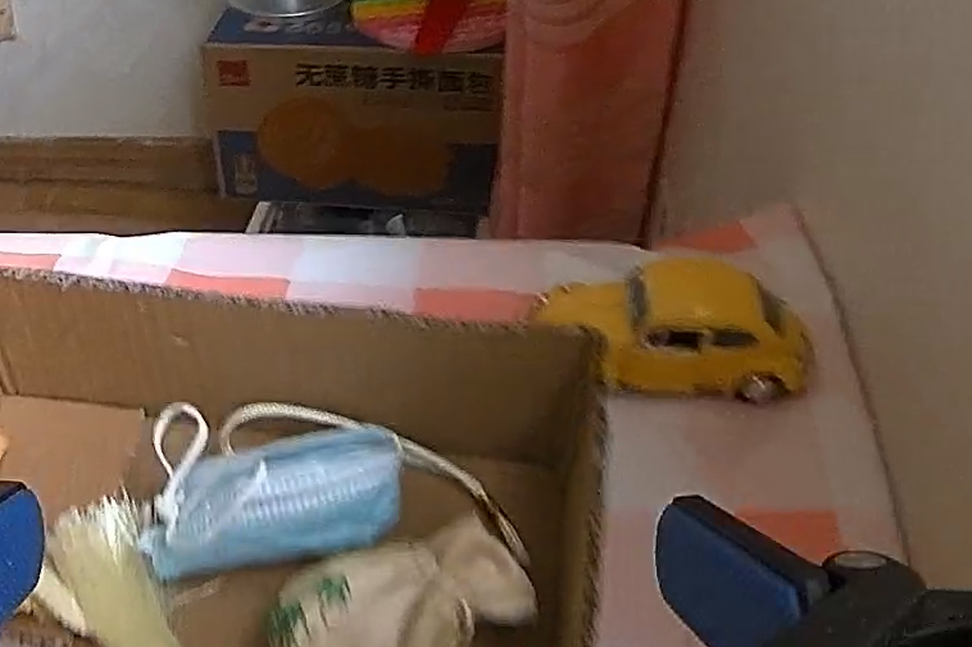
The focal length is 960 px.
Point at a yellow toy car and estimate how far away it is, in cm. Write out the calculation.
Location: (689, 326)
Endpoints: (667, 392), (681, 257)
Size in pixels = sqrt((681 - 667)^2 + (392 - 257)^2) = 136 px
Actual size: about 5.3 cm
Distance = focal length * actual size / size in pixels = 960 * 5.3 / 136 = 37.4 cm
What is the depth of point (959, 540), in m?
0.264
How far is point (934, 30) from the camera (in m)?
0.306
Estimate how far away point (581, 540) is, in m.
0.252
